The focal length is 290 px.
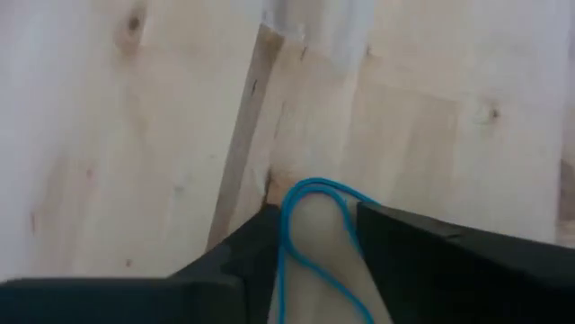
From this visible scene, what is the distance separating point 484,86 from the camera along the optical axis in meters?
0.093

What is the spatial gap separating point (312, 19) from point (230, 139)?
4.6 centimetres

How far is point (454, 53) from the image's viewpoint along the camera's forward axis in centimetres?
9.3

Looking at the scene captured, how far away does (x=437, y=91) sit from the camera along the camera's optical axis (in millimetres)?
92

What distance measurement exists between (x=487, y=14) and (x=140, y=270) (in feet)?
0.435

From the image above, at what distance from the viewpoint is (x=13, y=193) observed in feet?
0.253

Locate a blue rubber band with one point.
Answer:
(309, 229)

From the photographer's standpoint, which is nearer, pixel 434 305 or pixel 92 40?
pixel 434 305

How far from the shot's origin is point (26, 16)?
0.088 metres

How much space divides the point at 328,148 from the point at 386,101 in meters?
0.024

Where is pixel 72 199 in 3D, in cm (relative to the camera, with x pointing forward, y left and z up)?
(7.8, 5.9, -1.0)

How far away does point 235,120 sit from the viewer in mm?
89

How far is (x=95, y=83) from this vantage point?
0.087 metres

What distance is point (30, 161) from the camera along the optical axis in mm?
84

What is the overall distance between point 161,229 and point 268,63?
0.189 feet

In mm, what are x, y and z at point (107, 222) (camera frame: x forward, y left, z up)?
(78, 49, -16)

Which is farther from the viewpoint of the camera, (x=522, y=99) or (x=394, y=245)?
(x=522, y=99)
